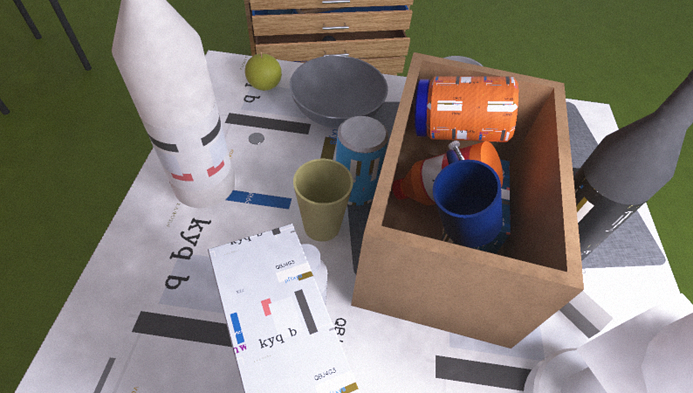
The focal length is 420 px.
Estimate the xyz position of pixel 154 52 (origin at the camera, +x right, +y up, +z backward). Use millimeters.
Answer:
(-185, 139, -404)

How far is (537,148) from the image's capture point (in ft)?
1.78

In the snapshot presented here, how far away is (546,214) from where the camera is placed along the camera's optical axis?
1.493 feet

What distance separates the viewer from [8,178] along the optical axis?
1530 mm

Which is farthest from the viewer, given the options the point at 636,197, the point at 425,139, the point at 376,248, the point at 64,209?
the point at 64,209

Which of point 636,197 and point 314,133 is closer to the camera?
point 636,197

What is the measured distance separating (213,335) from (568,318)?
44.2cm

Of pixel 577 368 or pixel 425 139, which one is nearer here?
pixel 577 368

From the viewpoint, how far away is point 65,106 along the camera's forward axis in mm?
1769

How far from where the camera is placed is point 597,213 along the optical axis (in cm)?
47.5

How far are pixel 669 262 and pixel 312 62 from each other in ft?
4.97

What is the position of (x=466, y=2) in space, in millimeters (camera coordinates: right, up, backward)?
(723, 1169, -2509)

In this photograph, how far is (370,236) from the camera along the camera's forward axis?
38.4cm

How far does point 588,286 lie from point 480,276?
266 millimetres

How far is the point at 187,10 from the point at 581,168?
2.32 meters

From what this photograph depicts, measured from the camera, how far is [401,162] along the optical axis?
2.184 ft

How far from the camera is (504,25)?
237.6 cm

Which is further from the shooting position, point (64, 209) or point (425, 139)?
point (64, 209)

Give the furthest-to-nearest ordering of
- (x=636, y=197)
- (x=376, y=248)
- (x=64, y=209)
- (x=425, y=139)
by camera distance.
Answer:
(x=64, y=209)
(x=425, y=139)
(x=636, y=197)
(x=376, y=248)

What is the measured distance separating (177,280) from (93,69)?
1825 millimetres

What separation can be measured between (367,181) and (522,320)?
253 mm

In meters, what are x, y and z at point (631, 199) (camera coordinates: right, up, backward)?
(0.305, -0.003, -0.444)

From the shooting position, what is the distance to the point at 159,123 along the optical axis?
18.35 inches
